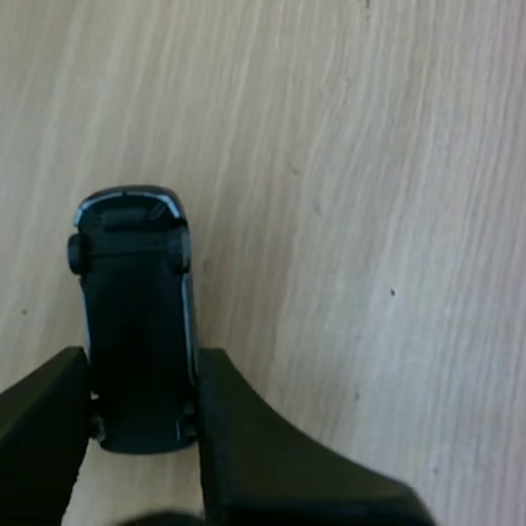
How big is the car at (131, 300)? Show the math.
True size ~ 6.4 cm
Opposite edges: (125, 188), (141, 453)
Size in the image = sqrt((141 - 125)**2 + (453 - 188)**2) = 265 px
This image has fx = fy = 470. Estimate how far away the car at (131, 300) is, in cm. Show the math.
Distance = focal length * true size / size in the image = 470 * 6.4 / 265 = 11.4 cm
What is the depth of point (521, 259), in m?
0.132
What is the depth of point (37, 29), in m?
0.146
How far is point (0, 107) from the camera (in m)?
0.143
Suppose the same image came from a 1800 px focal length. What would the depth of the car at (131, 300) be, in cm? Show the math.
Distance = focal length * true size / size in the image = 1800 * 6.4 / 265 = 43.5 cm
